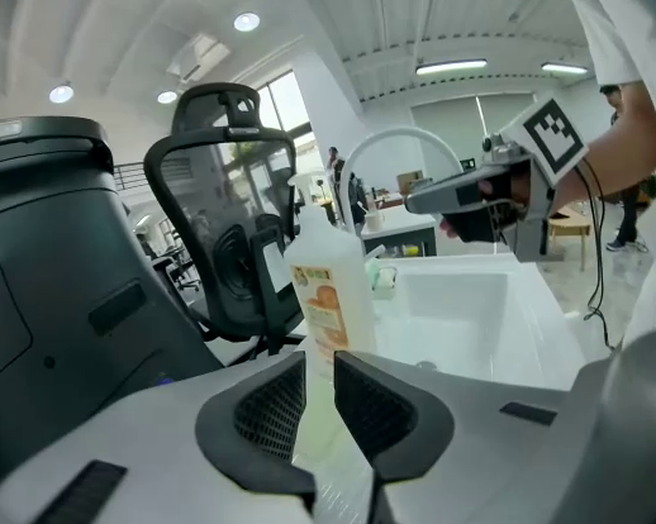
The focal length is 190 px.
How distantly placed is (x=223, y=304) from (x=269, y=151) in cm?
53.9

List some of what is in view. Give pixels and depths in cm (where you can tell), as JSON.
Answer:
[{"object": "bright window", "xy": [285, 101]}, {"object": "bottle", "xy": [327, 287], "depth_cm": 22.9}]

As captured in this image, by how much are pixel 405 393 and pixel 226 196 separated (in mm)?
608

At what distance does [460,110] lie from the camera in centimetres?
305.2

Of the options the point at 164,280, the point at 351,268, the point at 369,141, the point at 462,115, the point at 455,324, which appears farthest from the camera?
the point at 462,115

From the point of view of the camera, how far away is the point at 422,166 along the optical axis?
381.5 centimetres

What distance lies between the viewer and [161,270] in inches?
22.27

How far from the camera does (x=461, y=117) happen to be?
122.16 inches

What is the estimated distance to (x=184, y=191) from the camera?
0.400m

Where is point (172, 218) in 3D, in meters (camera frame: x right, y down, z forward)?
(-0.396, -0.112, 0.398)

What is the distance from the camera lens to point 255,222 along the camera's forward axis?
0.634 metres

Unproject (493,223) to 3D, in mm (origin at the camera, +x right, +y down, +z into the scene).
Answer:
(184, -42, 174)

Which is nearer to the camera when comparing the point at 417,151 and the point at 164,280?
the point at 164,280

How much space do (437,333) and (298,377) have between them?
0.482m

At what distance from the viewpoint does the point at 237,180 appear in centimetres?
52.0

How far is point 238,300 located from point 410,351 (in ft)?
1.831

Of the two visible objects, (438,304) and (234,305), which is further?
(234,305)

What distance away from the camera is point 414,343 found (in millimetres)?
452
